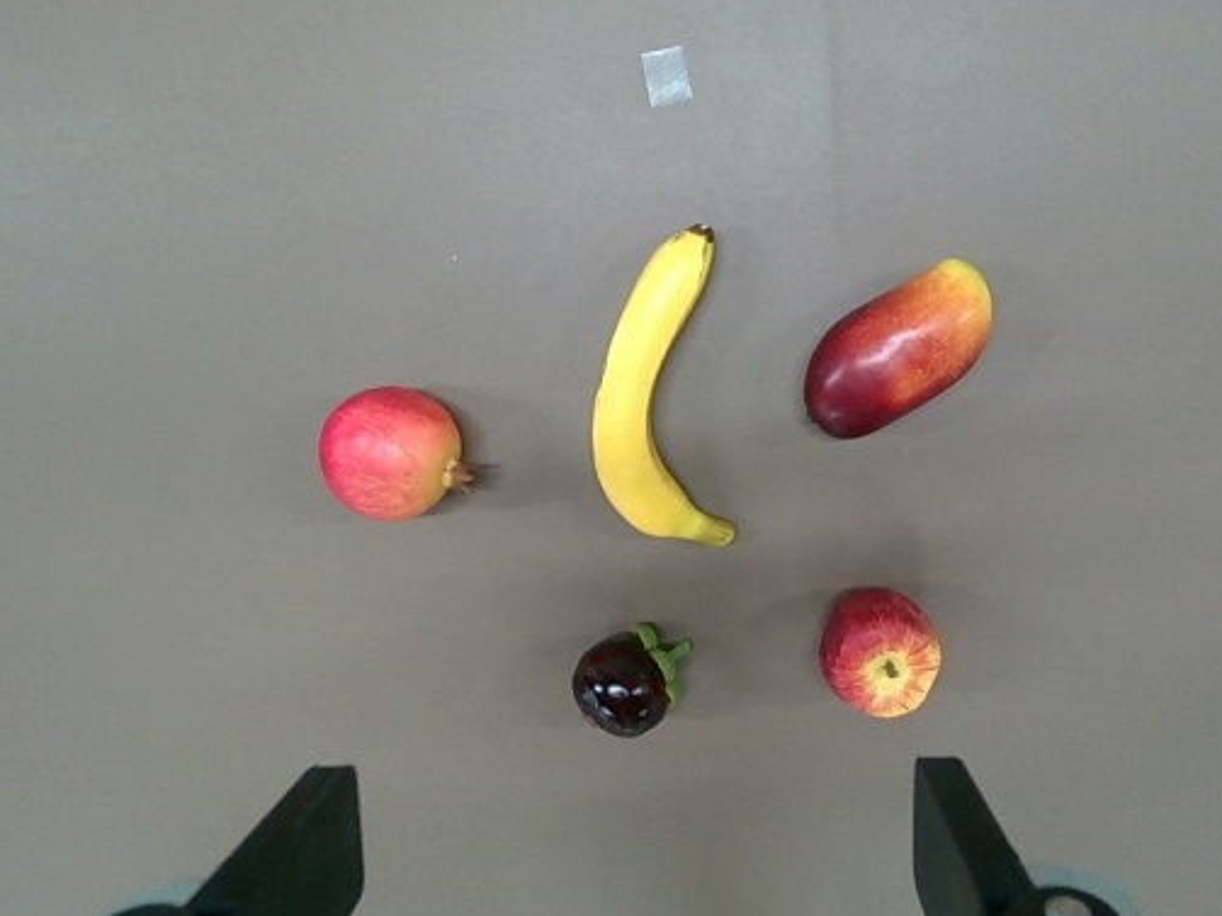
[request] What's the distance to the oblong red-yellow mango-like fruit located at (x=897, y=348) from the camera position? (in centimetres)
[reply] around 50.0 cm
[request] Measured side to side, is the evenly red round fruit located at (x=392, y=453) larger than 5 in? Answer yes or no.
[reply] no
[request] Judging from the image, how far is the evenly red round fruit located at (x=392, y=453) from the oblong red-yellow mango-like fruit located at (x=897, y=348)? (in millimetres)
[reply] around 280 mm
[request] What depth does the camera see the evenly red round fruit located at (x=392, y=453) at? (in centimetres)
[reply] around 51.5 cm
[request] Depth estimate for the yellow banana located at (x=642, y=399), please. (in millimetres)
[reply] around 536 mm
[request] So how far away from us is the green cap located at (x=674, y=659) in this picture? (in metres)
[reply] around 0.583 m
